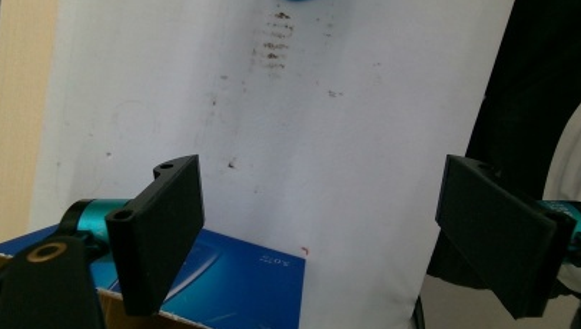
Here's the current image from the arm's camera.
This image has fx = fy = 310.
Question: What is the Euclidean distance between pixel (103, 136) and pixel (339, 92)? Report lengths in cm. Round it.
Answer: About 29 centimetres.

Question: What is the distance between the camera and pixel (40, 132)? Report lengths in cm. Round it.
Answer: About 40 centimetres.

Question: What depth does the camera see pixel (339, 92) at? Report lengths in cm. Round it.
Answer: About 35 centimetres.

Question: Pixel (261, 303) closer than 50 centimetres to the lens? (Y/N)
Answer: Y.

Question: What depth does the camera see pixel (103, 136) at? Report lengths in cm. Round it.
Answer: About 38 centimetres.

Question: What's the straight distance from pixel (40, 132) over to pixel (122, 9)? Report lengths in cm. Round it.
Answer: About 19 centimetres.

